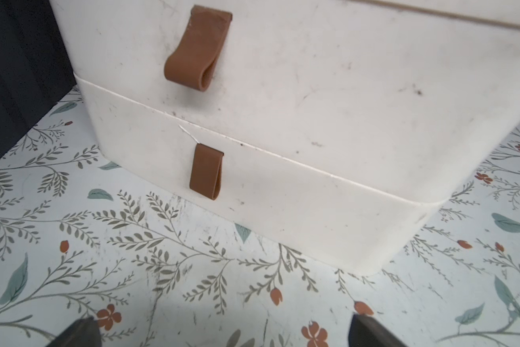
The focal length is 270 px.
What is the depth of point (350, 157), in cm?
13.8
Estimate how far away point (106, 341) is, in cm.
15.7
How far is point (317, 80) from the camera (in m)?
0.123
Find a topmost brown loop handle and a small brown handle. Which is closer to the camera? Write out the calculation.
Topmost brown loop handle: at (190, 64), depth ≈ 12.3 cm
Small brown handle: at (206, 164), depth ≈ 18.4 cm
Depths: 12.3 < 18.4
Closer to the camera: topmost brown loop handle
